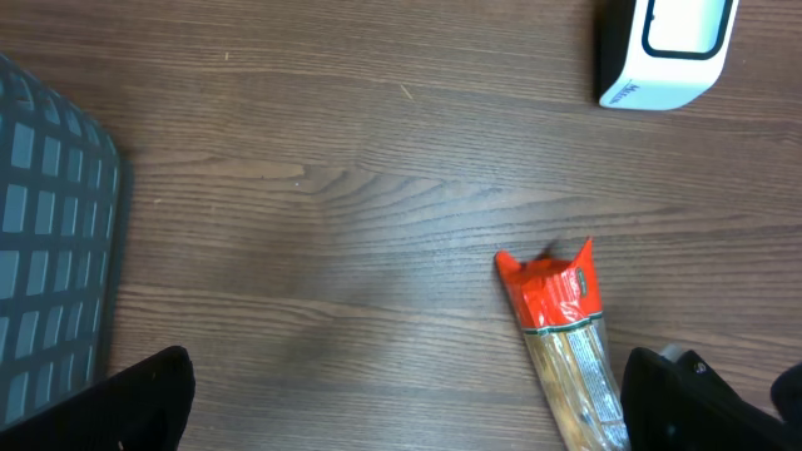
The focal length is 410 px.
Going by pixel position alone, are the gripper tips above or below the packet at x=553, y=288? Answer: Below
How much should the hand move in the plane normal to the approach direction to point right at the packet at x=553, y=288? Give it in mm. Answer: 126 millimeters to the right and 125 millimeters down
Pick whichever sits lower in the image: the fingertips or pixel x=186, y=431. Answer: Pixel x=186, y=431
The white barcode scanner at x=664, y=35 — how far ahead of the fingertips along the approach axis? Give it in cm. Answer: 31.2 centimeters
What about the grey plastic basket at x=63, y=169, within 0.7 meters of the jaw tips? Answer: Yes
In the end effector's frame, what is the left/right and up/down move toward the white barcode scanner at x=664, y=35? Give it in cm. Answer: 22.4 centimeters to the right and 6.8 centimeters up
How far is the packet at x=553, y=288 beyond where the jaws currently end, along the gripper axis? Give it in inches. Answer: 8.4 inches
